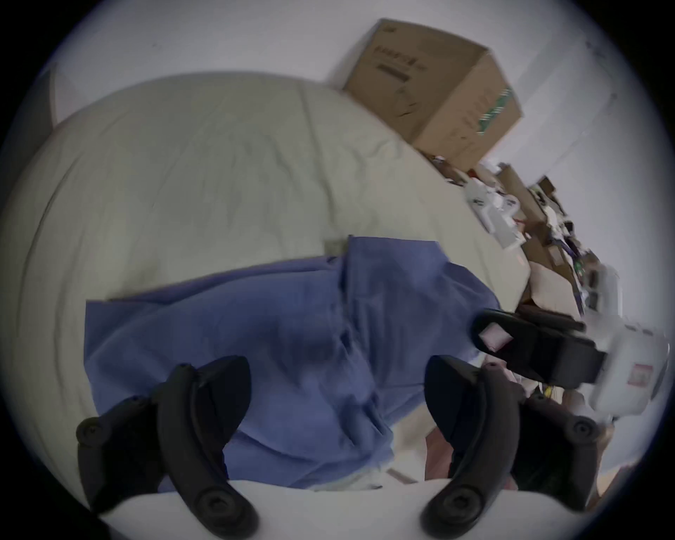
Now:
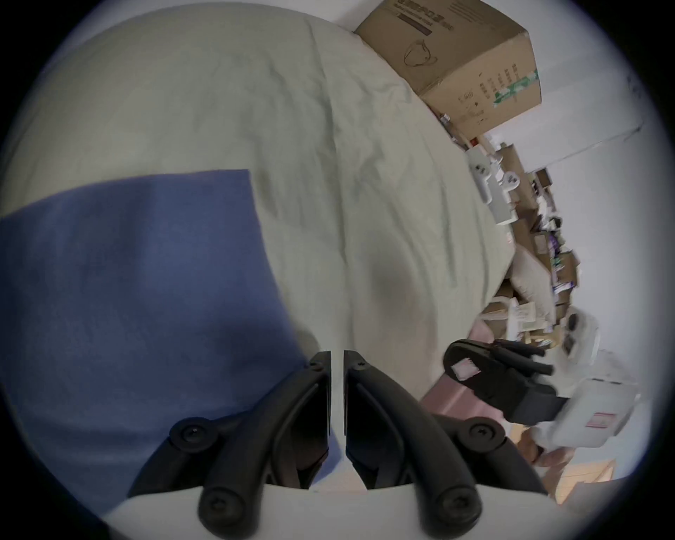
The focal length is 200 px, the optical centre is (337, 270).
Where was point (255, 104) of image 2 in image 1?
[269, 199]
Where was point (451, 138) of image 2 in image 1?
[446, 179]
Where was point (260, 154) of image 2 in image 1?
[281, 246]
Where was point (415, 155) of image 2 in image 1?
[411, 212]
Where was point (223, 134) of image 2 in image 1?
[250, 230]
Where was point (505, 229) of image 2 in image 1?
[515, 252]
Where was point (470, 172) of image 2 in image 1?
[469, 207]
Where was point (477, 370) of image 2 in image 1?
moved
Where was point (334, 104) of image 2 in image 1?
[333, 184]
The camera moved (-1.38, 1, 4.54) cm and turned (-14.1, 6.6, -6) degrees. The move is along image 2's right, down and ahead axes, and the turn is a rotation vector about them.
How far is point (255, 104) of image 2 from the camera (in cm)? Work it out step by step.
Match in image 1: (269, 199)
Lens distortion: too large to triangulate
Depth ≈ 12.7 cm
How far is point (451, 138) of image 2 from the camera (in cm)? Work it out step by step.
Match in image 1: (446, 179)
Lens distortion: too large to triangulate
Depth ≈ 45.4 cm
